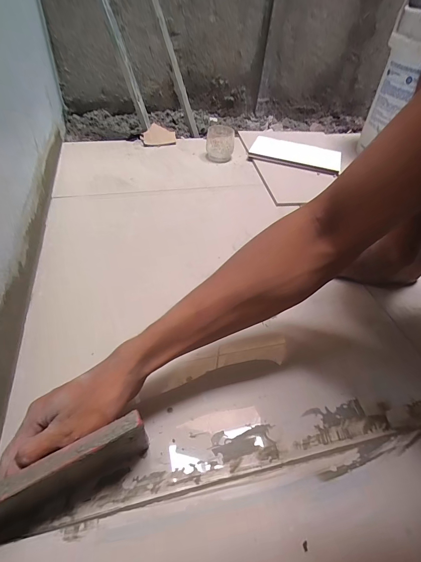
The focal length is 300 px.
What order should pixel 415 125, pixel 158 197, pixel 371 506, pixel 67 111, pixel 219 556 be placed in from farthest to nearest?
1. pixel 67 111
2. pixel 158 197
3. pixel 371 506
4. pixel 219 556
5. pixel 415 125

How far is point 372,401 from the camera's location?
384 mm

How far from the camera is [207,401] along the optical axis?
372 mm

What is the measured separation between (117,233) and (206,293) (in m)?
0.43

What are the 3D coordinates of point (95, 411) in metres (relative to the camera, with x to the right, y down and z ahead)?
(-0.101, 0.115, 0.265)

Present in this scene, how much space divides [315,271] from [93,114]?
0.98 metres

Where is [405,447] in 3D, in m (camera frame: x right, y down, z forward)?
(0.212, 0.181, 0.328)

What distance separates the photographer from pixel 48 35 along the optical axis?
0.85 meters

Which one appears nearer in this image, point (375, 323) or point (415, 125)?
point (415, 125)

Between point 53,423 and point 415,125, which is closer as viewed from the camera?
point 415,125

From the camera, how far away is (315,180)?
0.89m

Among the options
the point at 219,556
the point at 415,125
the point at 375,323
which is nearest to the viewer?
the point at 415,125

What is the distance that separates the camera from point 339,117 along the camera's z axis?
1186 millimetres

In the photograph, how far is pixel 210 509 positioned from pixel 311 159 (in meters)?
0.88

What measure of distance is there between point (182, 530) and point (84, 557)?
0.08 metres

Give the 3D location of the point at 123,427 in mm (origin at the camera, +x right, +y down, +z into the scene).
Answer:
(-75, 126, 260)

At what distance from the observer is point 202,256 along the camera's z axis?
73.1 centimetres

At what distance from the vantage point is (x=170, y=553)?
259mm

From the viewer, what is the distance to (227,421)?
35.6 cm

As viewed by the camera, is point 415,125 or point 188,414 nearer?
point 415,125

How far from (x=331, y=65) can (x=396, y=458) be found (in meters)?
1.23

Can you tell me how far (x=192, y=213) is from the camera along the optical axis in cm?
71.1

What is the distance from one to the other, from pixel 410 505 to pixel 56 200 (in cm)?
74.8
